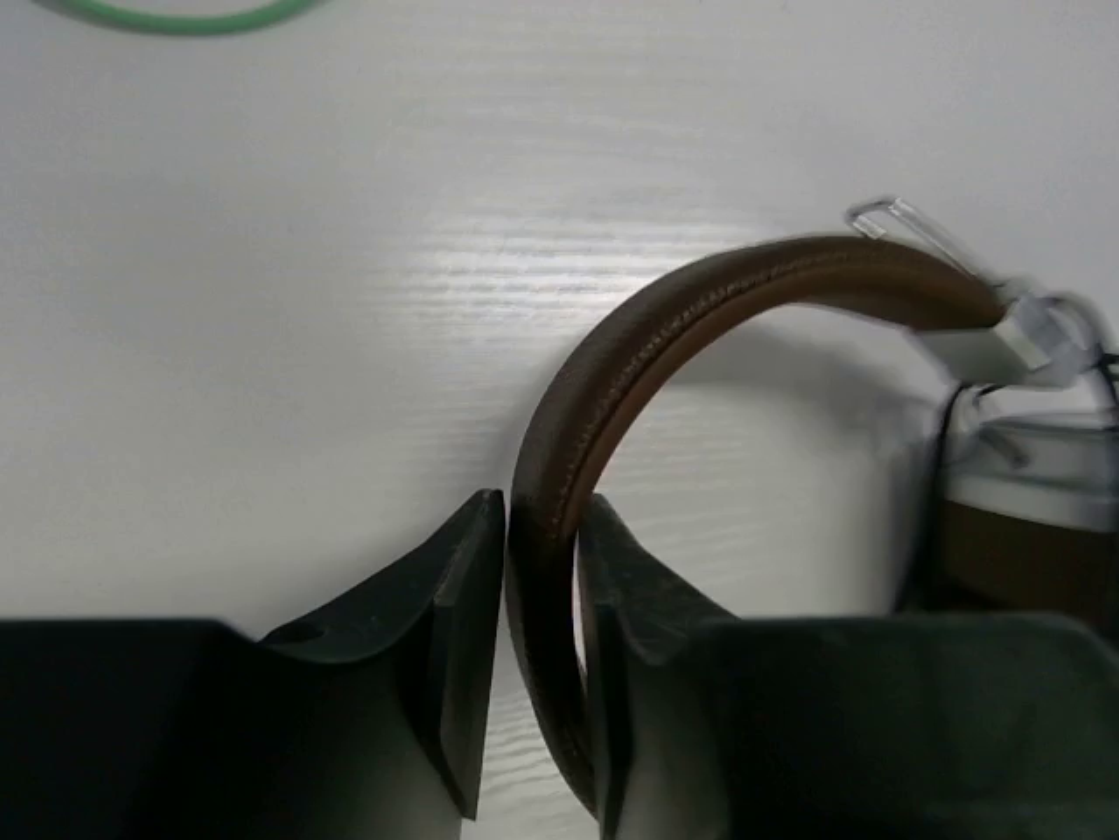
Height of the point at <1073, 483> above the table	54mm
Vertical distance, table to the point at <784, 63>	0mm
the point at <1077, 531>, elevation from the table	55mm
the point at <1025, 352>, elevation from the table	54mm
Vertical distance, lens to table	172mm
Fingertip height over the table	25mm
